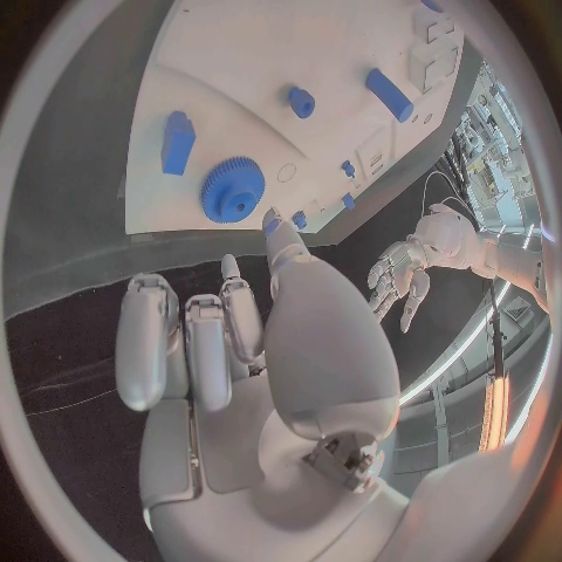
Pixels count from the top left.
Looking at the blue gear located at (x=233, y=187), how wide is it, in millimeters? Something like 56mm.
